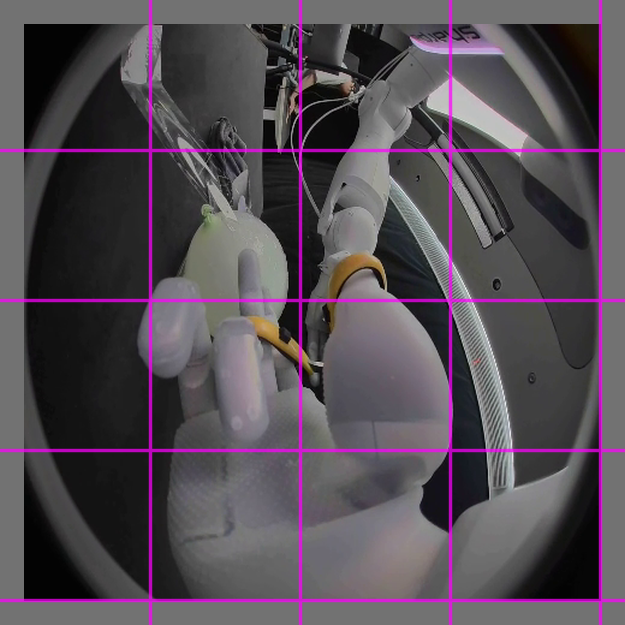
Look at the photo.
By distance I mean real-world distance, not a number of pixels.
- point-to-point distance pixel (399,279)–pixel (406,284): 74 millimetres.
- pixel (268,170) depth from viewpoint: 1709 millimetres.
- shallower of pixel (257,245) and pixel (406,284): Pixel (257,245).
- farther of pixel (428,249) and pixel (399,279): Pixel (428,249).
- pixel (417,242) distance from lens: 1540 millimetres.
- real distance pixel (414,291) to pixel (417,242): 736 millimetres.
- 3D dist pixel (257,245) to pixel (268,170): 2091 millimetres.
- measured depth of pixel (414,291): 1162 millimetres.
